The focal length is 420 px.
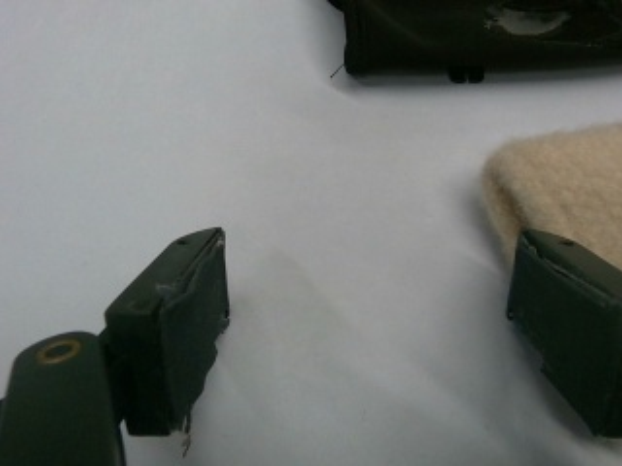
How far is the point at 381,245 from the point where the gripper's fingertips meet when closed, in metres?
0.008

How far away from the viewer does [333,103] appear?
0.142 metres

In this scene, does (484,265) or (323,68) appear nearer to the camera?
(484,265)

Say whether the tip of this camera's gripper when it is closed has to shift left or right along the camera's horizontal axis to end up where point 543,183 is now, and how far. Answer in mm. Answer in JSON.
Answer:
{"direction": "right", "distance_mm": 41}

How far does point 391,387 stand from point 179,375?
52mm

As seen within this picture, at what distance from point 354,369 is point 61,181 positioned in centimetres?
10.4

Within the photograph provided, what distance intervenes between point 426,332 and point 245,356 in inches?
1.78

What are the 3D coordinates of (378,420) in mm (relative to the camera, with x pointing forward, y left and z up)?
(96, -15, -43)

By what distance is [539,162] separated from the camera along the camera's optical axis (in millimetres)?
101

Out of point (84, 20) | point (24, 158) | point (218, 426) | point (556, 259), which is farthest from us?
point (84, 20)

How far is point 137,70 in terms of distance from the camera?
0.505ft

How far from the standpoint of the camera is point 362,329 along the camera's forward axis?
0.106 metres

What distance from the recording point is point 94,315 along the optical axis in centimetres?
11.2

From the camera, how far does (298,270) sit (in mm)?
114

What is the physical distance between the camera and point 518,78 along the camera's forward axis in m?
0.145

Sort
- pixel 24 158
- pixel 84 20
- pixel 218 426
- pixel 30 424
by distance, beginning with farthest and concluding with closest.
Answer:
pixel 84 20 → pixel 24 158 → pixel 218 426 → pixel 30 424

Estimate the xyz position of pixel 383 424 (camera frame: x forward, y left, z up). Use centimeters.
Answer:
(9.5, -1.7, -4.4)

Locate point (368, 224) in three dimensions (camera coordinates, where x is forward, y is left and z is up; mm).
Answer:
(120, -16, 2)

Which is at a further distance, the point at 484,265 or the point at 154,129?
the point at 154,129

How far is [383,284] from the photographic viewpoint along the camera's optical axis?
0.111 meters

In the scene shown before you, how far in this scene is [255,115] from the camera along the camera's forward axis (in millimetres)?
141

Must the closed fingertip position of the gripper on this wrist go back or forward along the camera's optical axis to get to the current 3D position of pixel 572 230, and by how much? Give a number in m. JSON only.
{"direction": "back", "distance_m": 0.020}

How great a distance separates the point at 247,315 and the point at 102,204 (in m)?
0.057

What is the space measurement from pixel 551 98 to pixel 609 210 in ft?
0.214

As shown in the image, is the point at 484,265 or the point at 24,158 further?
the point at 24,158

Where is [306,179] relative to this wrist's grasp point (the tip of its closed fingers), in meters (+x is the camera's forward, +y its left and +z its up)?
(0.016, 0.016, 0.023)

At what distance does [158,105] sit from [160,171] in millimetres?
28
